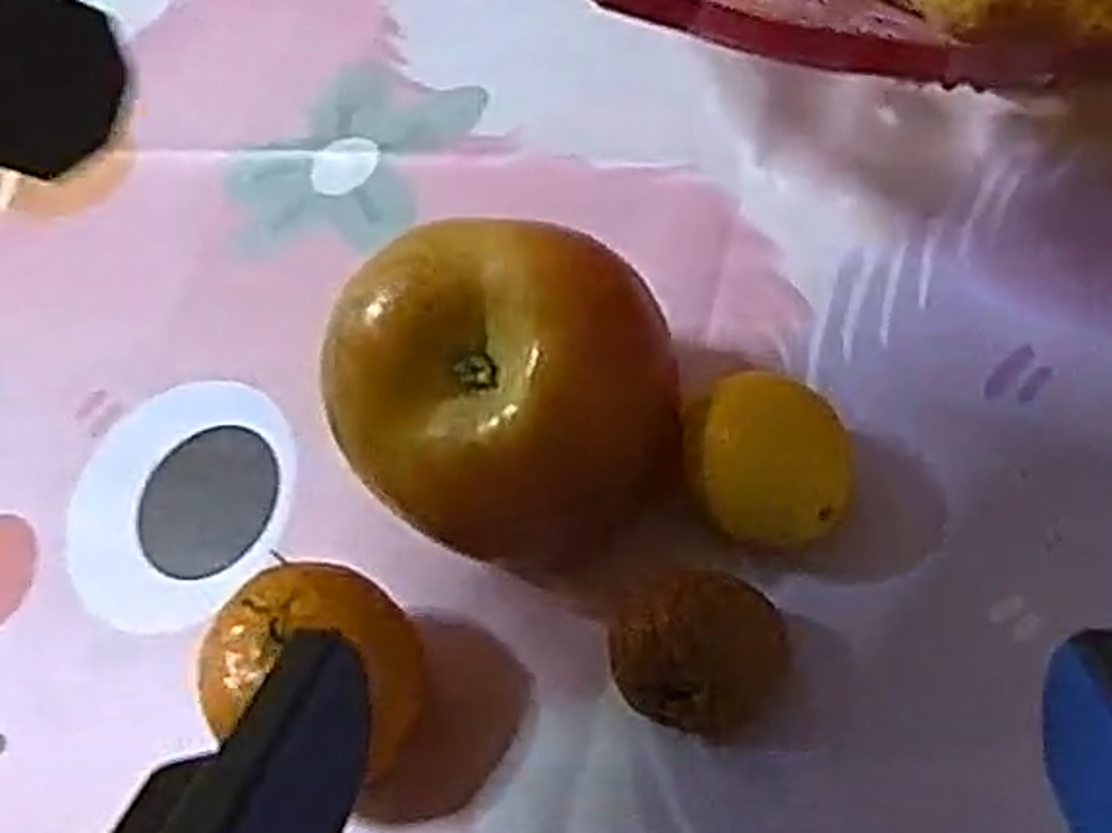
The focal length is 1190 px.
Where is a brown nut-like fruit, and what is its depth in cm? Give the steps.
Pixel: (697, 646)
Endpoints: (610, 623), (785, 677)
Size in pixels = √((785 - 610)² + (677 - 623)²) = 183 px
Actual size ≈ 3.2 cm
Depth = focal length · actual size / size in pixels = 1190 · 3.2 / 183 = 20.8 cm
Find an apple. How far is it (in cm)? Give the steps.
Pixel: (503, 375)
Endpoints: (322, 385), (678, 399)
Size in pixels = √((678 - 322)² + (399 - 385)²) = 356 px
Actual size ≈ 6.5 cm
Depth = focal length · actual size / size in pixels = 1190 · 6.5 / 356 = 21.7 cm
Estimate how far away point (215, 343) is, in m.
0.287
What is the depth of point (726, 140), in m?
0.293
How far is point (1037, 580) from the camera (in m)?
0.215
